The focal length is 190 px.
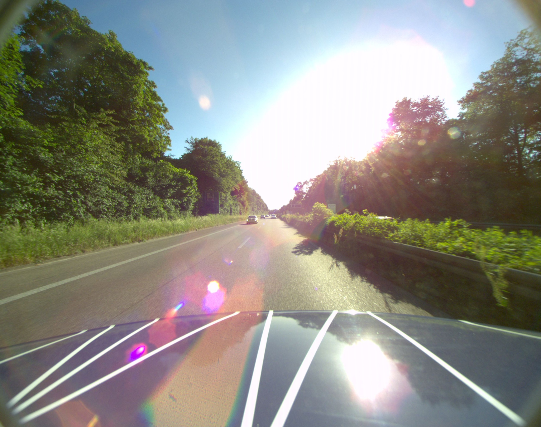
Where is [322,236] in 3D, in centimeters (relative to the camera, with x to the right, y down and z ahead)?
(317, 130, 1182)

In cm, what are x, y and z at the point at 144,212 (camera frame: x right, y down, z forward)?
(-1169, -29, 1751)

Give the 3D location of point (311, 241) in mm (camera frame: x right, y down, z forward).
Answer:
(2286, 1516, 10955)

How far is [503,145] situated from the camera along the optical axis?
3071cm

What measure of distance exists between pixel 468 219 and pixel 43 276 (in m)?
29.5

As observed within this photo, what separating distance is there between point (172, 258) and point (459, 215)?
87.4 ft

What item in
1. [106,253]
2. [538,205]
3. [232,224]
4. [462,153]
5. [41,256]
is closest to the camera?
[41,256]

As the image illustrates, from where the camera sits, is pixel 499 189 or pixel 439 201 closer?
pixel 499 189

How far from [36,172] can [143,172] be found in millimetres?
8557

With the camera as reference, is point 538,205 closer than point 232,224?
Yes

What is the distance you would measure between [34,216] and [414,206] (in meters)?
36.8

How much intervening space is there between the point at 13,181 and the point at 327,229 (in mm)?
14928

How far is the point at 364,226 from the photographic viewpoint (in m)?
7.15

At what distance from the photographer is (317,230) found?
11906 mm

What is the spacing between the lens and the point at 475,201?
18934 millimetres

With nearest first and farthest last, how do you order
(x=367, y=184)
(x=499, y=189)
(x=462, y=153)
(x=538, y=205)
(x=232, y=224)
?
1. (x=538, y=205)
2. (x=499, y=189)
3. (x=462, y=153)
4. (x=232, y=224)
5. (x=367, y=184)

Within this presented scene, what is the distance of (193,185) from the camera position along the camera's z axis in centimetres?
2470

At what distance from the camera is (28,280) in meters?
5.29

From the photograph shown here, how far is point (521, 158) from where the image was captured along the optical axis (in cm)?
2693

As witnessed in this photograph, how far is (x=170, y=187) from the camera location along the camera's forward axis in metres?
22.4

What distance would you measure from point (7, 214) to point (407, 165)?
4250 centimetres

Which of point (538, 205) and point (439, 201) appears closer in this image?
point (538, 205)

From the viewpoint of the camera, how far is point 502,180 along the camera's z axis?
17.7 m
